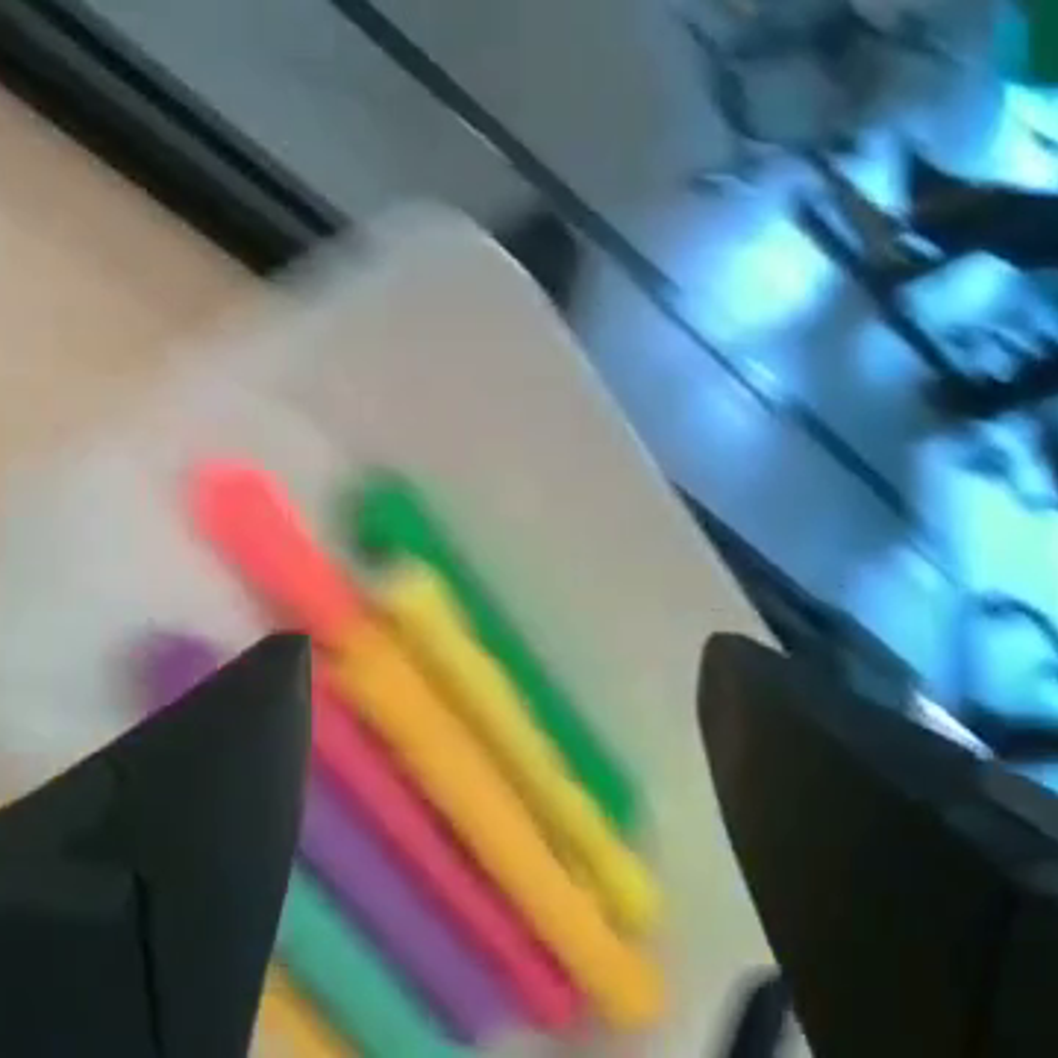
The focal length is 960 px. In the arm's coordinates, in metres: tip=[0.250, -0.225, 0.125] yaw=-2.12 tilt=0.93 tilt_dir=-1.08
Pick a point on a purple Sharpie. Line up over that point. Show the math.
Purple Sharpie: at (374, 886)
Spot straight below the gripper: (143, 803)
Gap right in the picture ≈ 0.048 m
Gap up in the picture ≈ -0.015 m
Picture right, in the arm's axes = (cos(yaw), sin(yaw)) = (cos(-2.12), sin(-2.12)) = (-0.522, -0.853)
Picture up, in the arm's axes = (-sin(yaw), cos(yaw)) = (0.853, -0.522)
Move = gap right * picture right + gap up * picture up = 0.048 * (-0.522, -0.853) + (-0.015) * (0.853, -0.522) = (-0.038, -0.033) m
Goal = tip + move = (0.250, -0.225) + (-0.038, -0.033) = (0.212, -0.258) m
Length of the move = sqrt((-0.038)^2 + (-0.033)^2) = 0.050 m
Lined up to begin with (within 0.02 m)? 0.050 >= 0.02, so no
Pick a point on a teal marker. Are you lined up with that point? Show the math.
Teal marker: at (374, 1012)
Spot straight below the gripper: (143, 803)
Gap right in the picture ≈ 0.051 m
Gap up in the picture ≈ -0.041 m
Picture right, in the arm's axes = (cos(yaw), sin(yaw)) = (cos(-2.12), sin(-2.12)) = (-0.522, -0.853)
Picture up, in the arm's axes = (-sin(yaw), cos(yaw)) = (0.853, -0.522)
Move = gap right * picture right + gap up * picture up = 0.051 * (-0.522, -0.853) + (-0.041) * (0.853, -0.522) = (-0.062, -0.022) m
Goal = tip + move = (0.250, -0.225) + (-0.062, -0.022) = (0.188, -0.247) m
Length of the move = sqrt((-0.062)^2 + (-0.022)^2) = 0.066 m
Lined up (within 0.02 m)? 0.066 >= 0.02, so no
